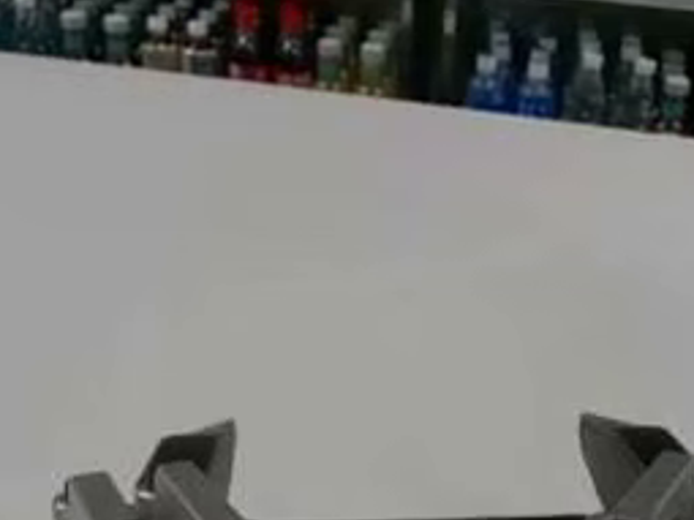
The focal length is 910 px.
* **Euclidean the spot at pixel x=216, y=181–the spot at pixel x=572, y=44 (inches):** 44.9
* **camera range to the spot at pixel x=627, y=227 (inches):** 19.8
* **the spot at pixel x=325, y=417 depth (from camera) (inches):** 14.3
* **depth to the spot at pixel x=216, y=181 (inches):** 21.2
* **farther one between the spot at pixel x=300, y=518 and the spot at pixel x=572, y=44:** spot at pixel x=572, y=44
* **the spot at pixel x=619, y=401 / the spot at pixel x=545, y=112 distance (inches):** 43.7
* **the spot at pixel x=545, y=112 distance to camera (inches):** 56.1
